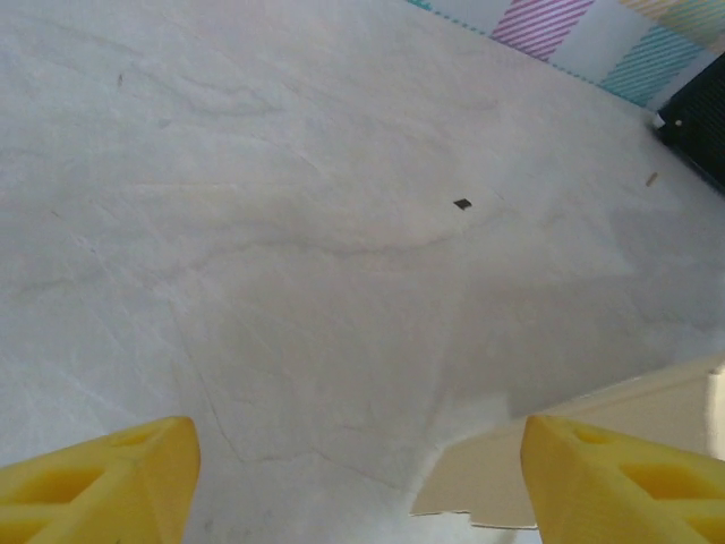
Range to pixel (680, 94)? Measure in centimetres.

52.6 cm

Estimate the real-world distance between pixel (158, 279) and pixel (537, 462). Measure in centimetres.

19.8 cm

Which one is deeper in the image, pixel (486, 356) or pixel (158, 279)?

pixel (486, 356)

Tell me which of pixel (85, 186) and pixel (537, 462) is more distant from the lens.

pixel (85, 186)

How far is pixel (536, 194) from where the picture was taken? Measure in centimetres.

39.3 cm

What's the depth to pixel (373, 303)? Measure in centimetres.

26.9 cm

